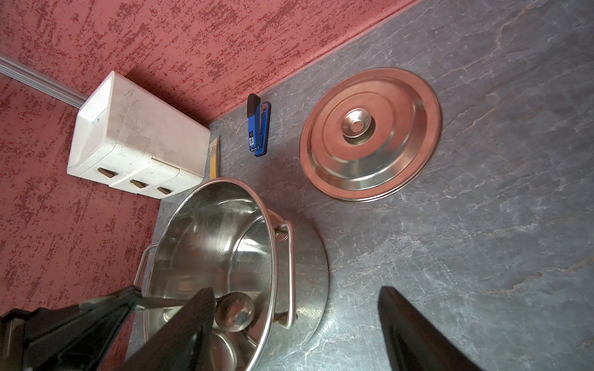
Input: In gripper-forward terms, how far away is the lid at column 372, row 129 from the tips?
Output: 312 mm
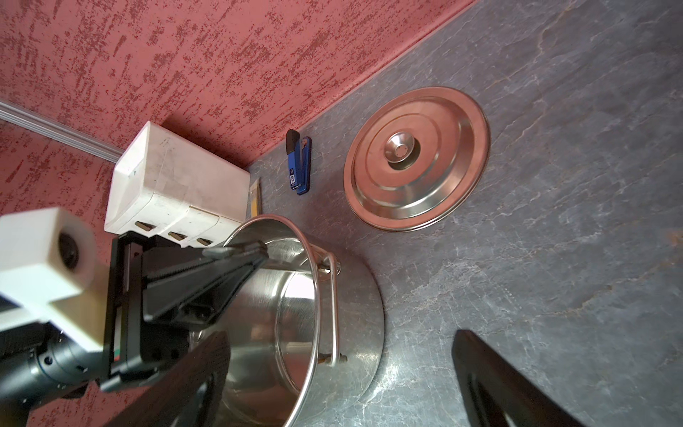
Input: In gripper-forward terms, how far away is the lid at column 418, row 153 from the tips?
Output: 336 mm
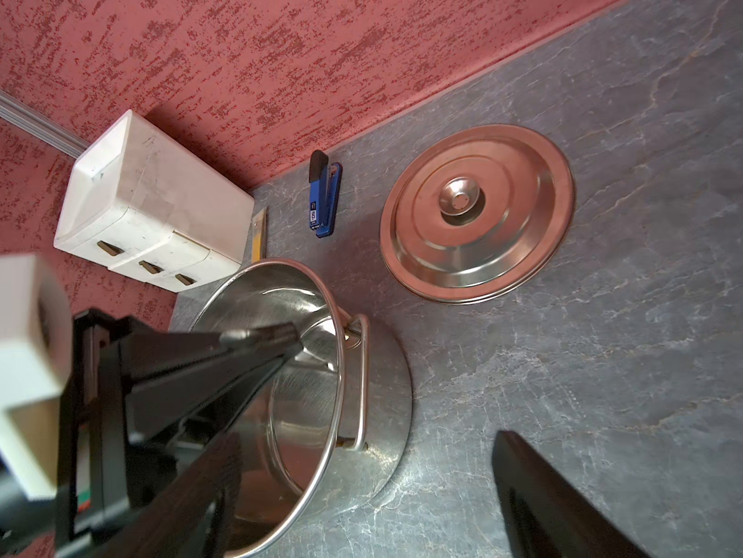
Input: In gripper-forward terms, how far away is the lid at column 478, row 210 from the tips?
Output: 340 mm
